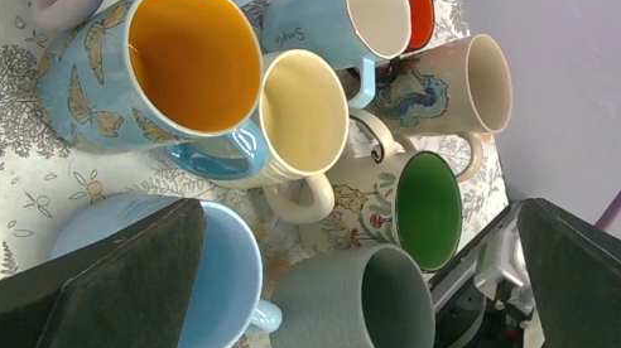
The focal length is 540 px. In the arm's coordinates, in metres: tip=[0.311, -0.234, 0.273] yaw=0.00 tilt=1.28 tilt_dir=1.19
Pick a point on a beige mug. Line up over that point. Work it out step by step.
Beige mug: at (446, 97)
Spot straight below the gripper: (13, 228)
Gap right in the picture ≈ 0.283 m
Gap up in the picture ≈ 0.121 m
Picture right, in the arm's axes = (cos(yaw), sin(yaw)) = (cos(0.00), sin(0.00)) = (1.000, 0.000)
Picture up, in the arm's axes = (-sin(yaw), cos(yaw)) = (0.000, 1.000)
Move = gap right × picture right + gap up × picture up = 0.283 × (1.000, 0.000) + 0.121 × (0.000, 1.000) = (0.283, 0.121) m
Goal = tip + move = (0.311, -0.234) + (0.283, 0.121) = (0.594, -0.113) m
Distance to move = √(0.283² + 0.121²) = 0.308 m
Lined up already (within 0.02 m)? 0.308 ≥ 0.02, so no
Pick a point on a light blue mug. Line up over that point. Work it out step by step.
Light blue mug: at (337, 15)
Spot straight below the gripper: (13, 228)
Gap right in the picture ≈ 0.157 m
Gap up in the picture ≈ 0.157 m
Picture right, in the arm's axes = (cos(yaw), sin(yaw)) = (cos(0.00), sin(0.00)) = (1.000, 0.000)
Picture up, in the arm's axes = (-sin(yaw), cos(yaw)) = (0.000, 1.000)
Move = gap right × picture right + gap up × picture up = 0.157 × (1.000, 0.000) + 0.157 × (0.000, 1.000) = (0.157, 0.157) m
Goal = tip + move = (0.311, -0.234) + (0.157, 0.157) = (0.468, -0.077) m
Distance to move = √(0.157² + 0.157²) = 0.222 m
Lined up already (within 0.02 m)? 0.222 ≥ 0.02, so no
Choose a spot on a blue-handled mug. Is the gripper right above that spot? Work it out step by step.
Blue-handled mug: at (159, 59)
Spot straight below the gripper: (13, 228)
Gap right in the picture ≈ 0.061 m
Gap up in the picture ≈ 0.111 m
Picture right, in the arm's axes = (cos(yaw), sin(yaw)) = (cos(0.00), sin(0.00)) = (1.000, 0.000)
Picture up, in the arm's axes = (-sin(yaw), cos(yaw)) = (0.000, 1.000)
Move = gap right × picture right + gap up × picture up = 0.061 × (1.000, 0.000) + 0.111 × (0.000, 1.000) = (0.061, 0.111) m
Goal = tip + move = (0.311, -0.234) + (0.061, 0.111) = (0.372, -0.123) m
Distance to move = √(0.061² + 0.111²) = 0.127 m
Lined up (within 0.02 m)? 0.127 ≥ 0.02, so no
